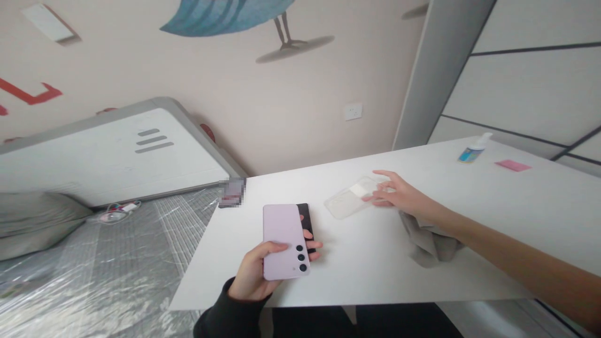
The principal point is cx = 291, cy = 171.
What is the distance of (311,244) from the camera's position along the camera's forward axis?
0.250m

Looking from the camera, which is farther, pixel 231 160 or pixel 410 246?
pixel 231 160

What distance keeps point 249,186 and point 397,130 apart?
91.0cm

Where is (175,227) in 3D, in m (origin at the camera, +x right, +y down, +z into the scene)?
(-0.553, 0.356, 0.710)

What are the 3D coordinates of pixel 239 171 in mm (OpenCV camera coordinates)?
(-312, -3, 903)

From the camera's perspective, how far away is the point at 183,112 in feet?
1.986

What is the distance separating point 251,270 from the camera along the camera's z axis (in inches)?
7.91

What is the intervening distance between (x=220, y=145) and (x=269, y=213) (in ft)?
2.393

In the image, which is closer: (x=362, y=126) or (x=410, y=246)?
(x=410, y=246)

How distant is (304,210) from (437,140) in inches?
30.99

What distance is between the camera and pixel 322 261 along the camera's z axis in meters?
0.291

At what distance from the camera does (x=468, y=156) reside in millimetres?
375

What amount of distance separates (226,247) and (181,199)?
0.726 m

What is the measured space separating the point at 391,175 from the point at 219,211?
1.636ft

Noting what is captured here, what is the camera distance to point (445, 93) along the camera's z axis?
0.586m

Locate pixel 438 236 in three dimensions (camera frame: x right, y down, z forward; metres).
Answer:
(0.269, 0.159, 0.272)

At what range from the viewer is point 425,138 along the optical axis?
29.46 inches

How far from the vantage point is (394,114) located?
79.5 centimetres

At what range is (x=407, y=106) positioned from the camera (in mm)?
732

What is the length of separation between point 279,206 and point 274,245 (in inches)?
3.44
